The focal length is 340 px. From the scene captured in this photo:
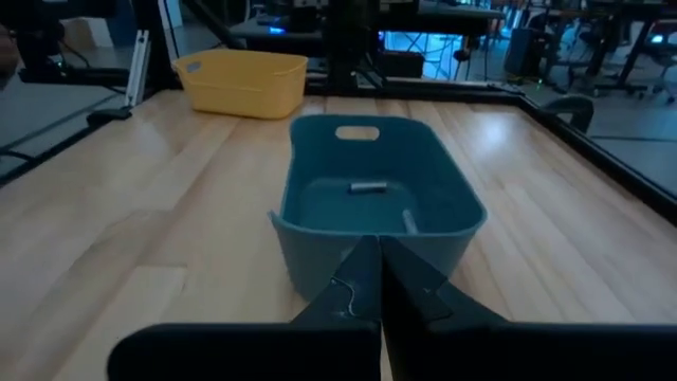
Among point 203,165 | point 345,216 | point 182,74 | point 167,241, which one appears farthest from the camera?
point 182,74

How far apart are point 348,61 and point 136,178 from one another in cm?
44.5

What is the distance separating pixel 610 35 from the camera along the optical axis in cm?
355.0

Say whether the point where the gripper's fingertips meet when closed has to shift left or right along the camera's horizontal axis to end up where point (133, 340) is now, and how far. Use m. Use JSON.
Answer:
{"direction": "left", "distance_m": 0.032}

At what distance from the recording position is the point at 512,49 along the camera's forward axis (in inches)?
159.34

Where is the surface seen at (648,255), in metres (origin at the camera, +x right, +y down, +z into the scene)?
(0.286, 0.060, 0.316)

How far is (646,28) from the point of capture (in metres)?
3.40

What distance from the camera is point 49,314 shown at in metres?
0.23

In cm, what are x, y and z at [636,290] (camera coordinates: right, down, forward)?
(24.1, 8.1, 27.8)

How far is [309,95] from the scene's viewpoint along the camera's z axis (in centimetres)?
69.0

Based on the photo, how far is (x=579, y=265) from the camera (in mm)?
301

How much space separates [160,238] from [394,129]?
25.8cm

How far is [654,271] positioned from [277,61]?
59.7 centimetres

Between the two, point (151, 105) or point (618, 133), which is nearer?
point (151, 105)

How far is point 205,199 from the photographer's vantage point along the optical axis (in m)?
0.36

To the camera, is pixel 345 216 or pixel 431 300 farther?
pixel 345 216

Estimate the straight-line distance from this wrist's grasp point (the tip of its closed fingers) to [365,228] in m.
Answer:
0.22

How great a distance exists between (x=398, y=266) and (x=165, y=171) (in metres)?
0.40

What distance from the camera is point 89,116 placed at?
20.87 inches

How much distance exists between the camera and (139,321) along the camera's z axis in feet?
0.76

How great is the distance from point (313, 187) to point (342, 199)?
40 millimetres

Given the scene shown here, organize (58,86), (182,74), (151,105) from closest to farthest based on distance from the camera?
(182,74) < (151,105) < (58,86)

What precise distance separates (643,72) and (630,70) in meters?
0.32

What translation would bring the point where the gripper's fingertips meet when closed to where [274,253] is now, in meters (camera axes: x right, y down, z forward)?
(-0.069, 0.035, 0.188)

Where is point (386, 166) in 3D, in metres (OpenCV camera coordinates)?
(0.052, -0.029, 0.403)

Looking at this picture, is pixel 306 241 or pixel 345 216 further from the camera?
pixel 345 216

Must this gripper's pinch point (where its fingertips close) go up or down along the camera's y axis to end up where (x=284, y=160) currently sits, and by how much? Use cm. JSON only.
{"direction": "up", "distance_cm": 5.9}
